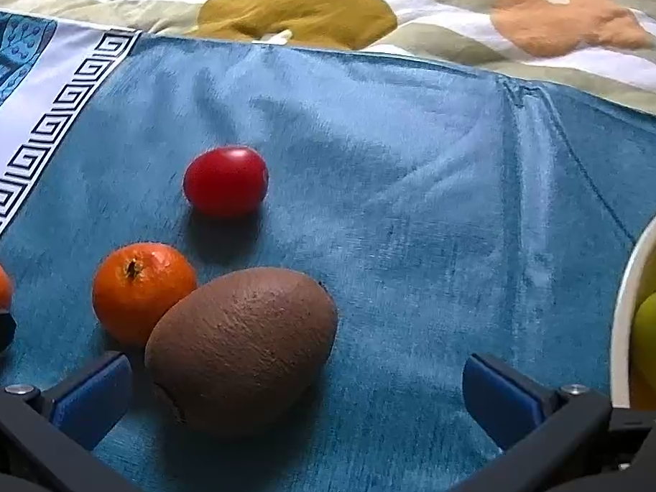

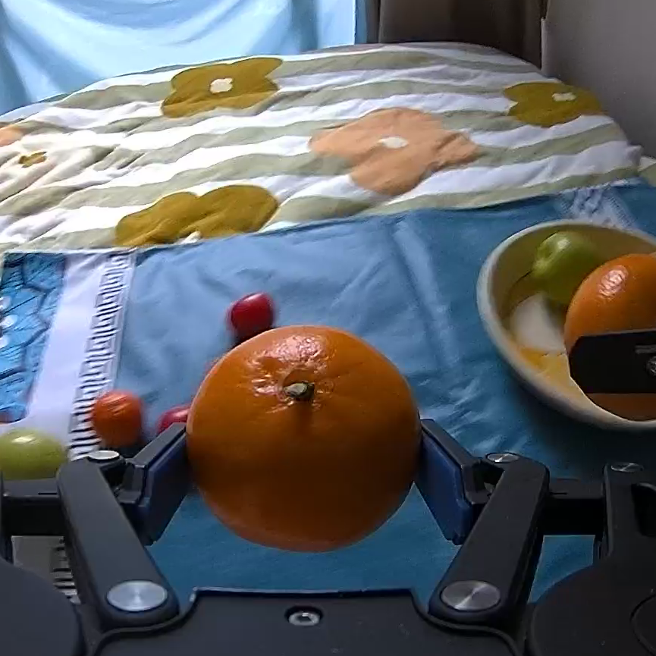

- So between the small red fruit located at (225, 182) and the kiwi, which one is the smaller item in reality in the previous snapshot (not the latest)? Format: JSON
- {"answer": "small red fruit"}
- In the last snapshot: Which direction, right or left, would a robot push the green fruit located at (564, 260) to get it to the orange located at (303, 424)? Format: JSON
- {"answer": "left"}
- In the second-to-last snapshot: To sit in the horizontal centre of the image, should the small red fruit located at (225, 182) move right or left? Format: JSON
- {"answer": "right"}
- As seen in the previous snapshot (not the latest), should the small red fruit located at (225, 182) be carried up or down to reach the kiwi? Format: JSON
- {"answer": "down"}
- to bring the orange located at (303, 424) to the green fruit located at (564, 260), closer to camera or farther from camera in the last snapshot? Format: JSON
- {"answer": "farther"}
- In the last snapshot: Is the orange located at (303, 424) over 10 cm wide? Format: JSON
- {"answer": false}
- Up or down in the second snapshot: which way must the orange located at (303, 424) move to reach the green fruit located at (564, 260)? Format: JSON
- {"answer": "up"}
